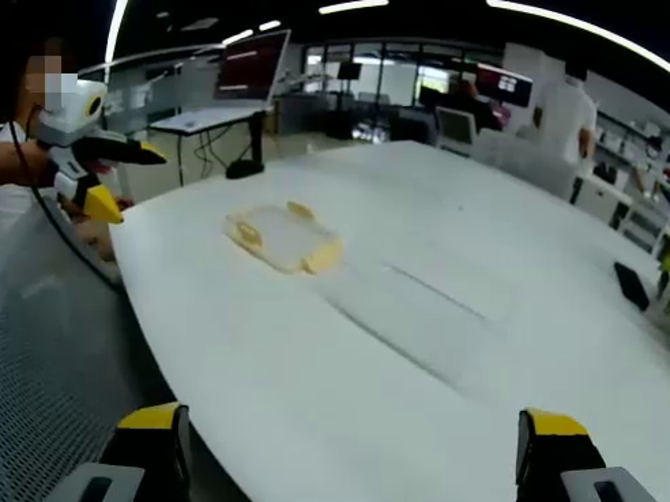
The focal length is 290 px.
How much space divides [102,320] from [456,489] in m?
0.400

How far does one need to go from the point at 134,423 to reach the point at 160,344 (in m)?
0.201

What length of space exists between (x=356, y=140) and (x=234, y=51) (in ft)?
12.905

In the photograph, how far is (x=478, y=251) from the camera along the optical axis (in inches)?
16.80

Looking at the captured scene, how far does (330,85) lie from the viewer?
186.49 inches

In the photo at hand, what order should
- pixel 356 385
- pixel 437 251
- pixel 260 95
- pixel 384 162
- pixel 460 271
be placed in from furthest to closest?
1. pixel 384 162
2. pixel 260 95
3. pixel 437 251
4. pixel 460 271
5. pixel 356 385

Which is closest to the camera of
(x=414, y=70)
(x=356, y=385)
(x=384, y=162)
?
(x=356, y=385)

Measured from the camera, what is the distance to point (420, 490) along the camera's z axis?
0.145 meters

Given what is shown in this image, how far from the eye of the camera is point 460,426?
188 millimetres

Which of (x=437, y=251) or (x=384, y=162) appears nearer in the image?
(x=437, y=251)

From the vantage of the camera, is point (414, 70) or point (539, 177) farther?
point (414, 70)

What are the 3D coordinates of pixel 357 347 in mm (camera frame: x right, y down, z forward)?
(21, 91, 260)

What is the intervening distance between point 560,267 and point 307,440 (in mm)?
505

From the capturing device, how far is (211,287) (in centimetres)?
32.0

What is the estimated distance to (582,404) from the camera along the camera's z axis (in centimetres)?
18.6

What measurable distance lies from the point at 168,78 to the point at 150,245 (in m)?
5.310

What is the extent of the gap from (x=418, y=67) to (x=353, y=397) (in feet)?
15.958

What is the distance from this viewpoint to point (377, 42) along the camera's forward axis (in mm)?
3976

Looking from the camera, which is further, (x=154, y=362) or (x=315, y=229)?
(x=315, y=229)

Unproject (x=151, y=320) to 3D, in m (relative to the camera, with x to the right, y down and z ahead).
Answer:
(-0.206, 0.071, 0.269)

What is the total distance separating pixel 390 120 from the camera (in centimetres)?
436.4

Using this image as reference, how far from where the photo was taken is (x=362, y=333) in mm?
274

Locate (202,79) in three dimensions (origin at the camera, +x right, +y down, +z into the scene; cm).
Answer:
(-233.9, -309.9, 405.2)
